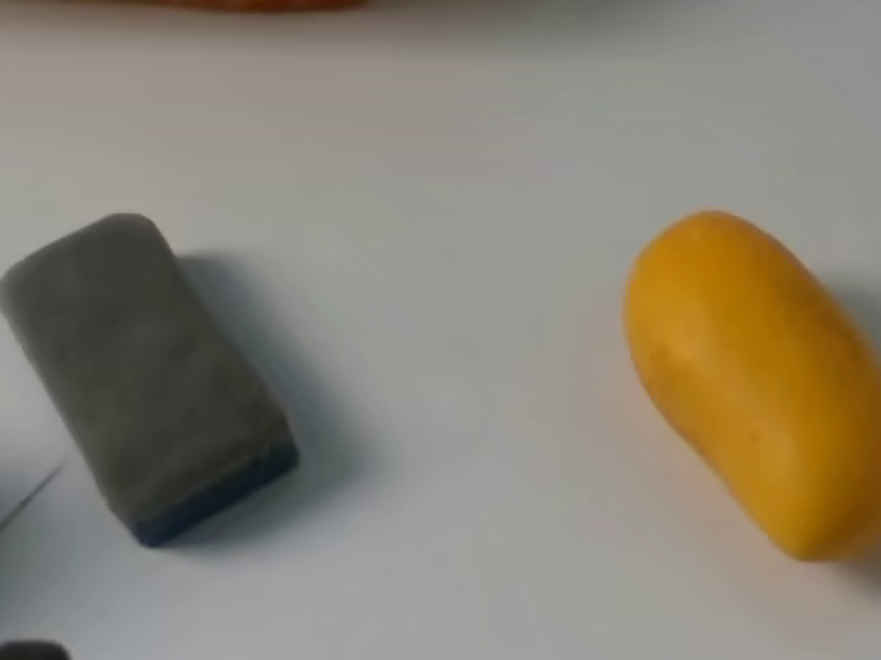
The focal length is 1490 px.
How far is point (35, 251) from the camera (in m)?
0.481
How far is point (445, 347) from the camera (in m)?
0.475
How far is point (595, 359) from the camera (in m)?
0.469
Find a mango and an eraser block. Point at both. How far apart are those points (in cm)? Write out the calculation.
Mango: at (766, 381), depth ≈ 39.2 cm
Eraser block: at (146, 371), depth ≈ 44.4 cm
Offset in the image plane ≈ 17.9 cm
Depth offset = 44.4 − 39.2 = 5.2 cm
Total distance = √(offset in the image plane² + depth offset²) = √(17.9² + 5.2²) = 18.6 cm
